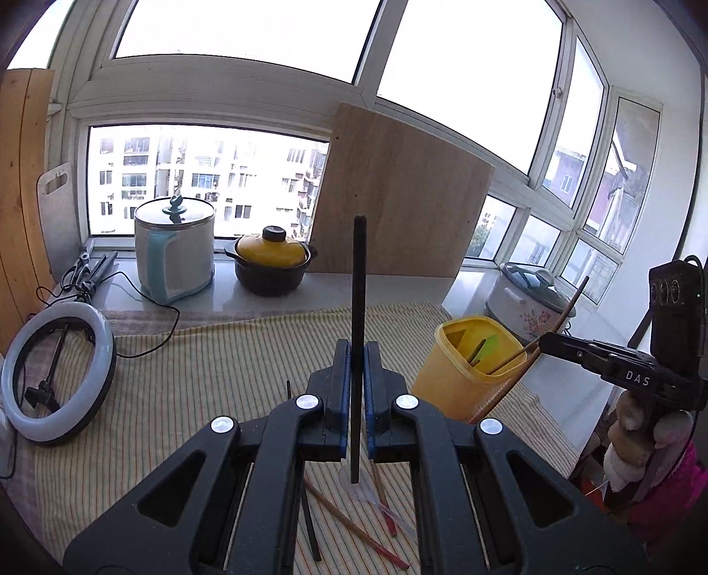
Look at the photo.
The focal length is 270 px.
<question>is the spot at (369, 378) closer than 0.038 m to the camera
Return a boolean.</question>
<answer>False</answer>
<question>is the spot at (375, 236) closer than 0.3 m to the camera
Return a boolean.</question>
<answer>False</answer>
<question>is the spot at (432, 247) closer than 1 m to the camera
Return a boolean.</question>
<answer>True</answer>
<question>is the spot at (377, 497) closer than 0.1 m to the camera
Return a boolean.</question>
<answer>False</answer>
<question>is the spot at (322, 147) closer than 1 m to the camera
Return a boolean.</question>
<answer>True</answer>
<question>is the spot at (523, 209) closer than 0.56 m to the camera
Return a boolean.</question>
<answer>False</answer>
